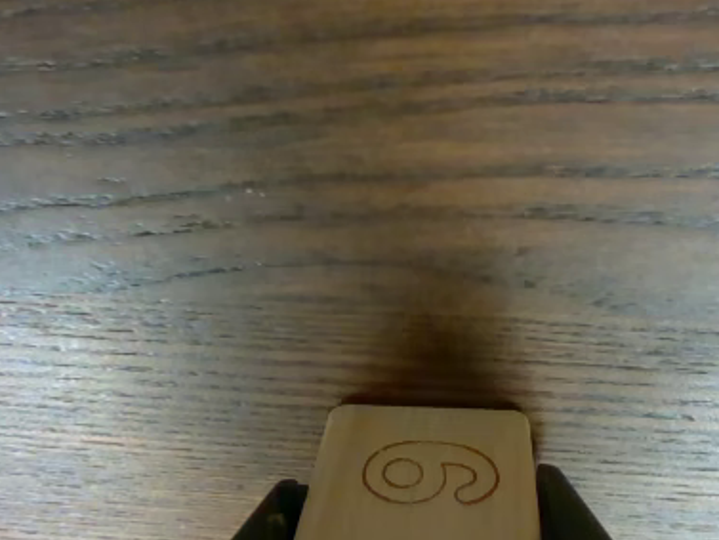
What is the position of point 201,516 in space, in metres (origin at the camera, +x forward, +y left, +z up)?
(0.113, 0.029, -0.045)

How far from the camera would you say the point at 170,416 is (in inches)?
4.03

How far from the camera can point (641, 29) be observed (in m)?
0.065

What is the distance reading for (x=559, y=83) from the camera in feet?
0.226

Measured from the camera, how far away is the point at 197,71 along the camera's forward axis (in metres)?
0.075

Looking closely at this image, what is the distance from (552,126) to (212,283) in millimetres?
50

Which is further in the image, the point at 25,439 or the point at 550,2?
the point at 25,439

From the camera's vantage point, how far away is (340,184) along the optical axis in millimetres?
79

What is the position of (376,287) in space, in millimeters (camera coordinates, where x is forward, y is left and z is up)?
(85, -2, -2)

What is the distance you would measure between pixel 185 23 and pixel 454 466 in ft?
0.209

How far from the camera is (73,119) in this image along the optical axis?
0.264ft

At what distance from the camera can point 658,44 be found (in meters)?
0.065

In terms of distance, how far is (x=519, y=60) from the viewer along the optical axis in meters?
0.069

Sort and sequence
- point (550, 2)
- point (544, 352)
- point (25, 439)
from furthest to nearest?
point (25, 439)
point (544, 352)
point (550, 2)

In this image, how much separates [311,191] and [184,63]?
0.069ft

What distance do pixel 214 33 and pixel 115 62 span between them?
13mm

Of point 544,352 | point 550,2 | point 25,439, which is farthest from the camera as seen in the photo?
point 25,439

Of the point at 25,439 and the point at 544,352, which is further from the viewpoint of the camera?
the point at 25,439

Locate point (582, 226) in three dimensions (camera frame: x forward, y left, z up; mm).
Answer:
(76, -28, 5)

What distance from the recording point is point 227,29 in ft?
0.238

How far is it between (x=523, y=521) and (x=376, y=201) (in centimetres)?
4.4

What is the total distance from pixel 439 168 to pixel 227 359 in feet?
0.144
